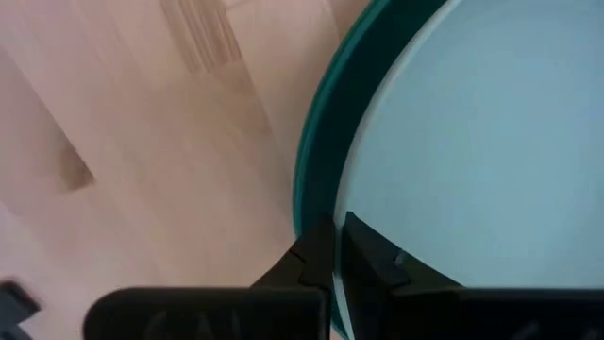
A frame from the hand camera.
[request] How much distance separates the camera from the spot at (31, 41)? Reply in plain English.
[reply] I'd say 12.7 cm.
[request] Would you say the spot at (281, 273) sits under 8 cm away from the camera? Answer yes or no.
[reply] Yes.
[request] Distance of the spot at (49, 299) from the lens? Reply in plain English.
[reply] The depth is 17.6 cm.
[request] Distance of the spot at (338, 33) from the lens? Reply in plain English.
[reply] 14.3 cm or so.
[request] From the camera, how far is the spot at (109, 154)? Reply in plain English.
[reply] Looks like 14.9 cm.
